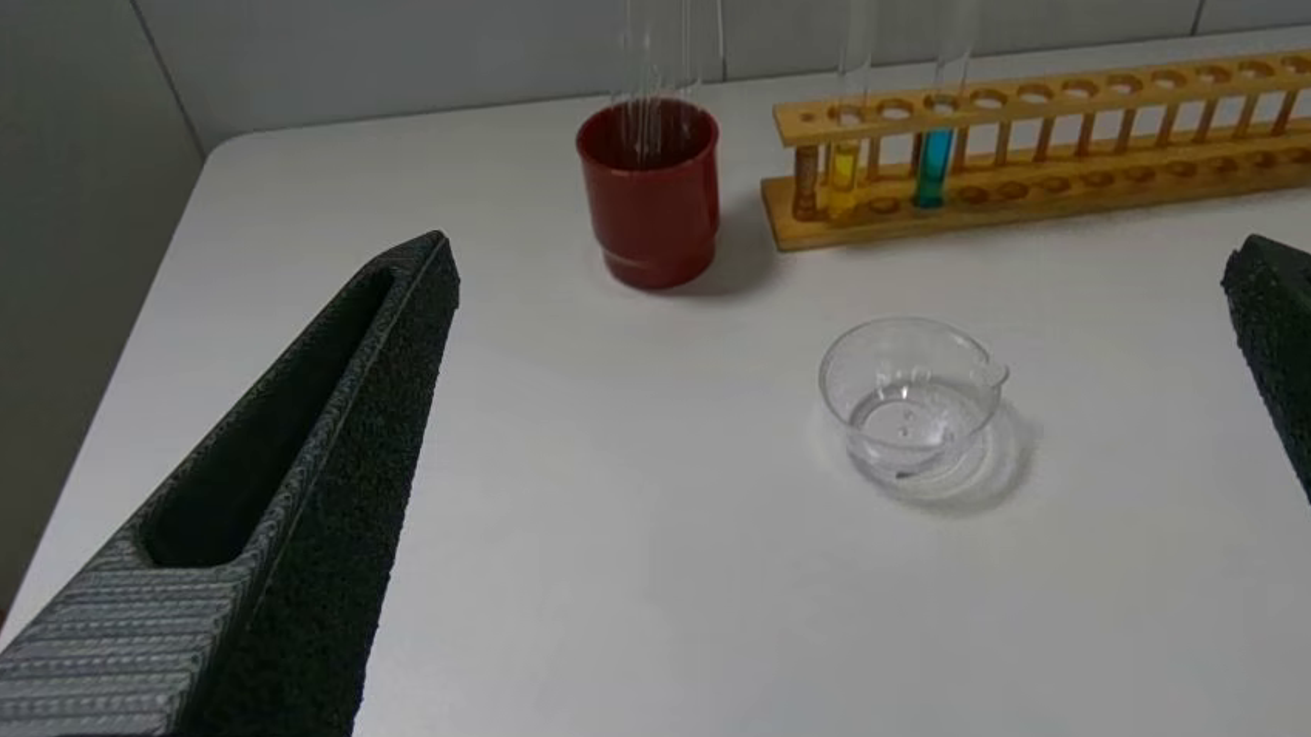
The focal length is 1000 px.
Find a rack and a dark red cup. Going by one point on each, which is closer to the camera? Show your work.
Rack: pixel (1152, 150), depth ≈ 66.0 cm
Dark red cup: pixel (652, 201), depth ≈ 55.8 cm
Comparison: 55.8 < 66.0
Closer: dark red cup
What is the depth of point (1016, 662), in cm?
41.4
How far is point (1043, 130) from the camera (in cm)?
64.6
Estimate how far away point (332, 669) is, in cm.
8.7
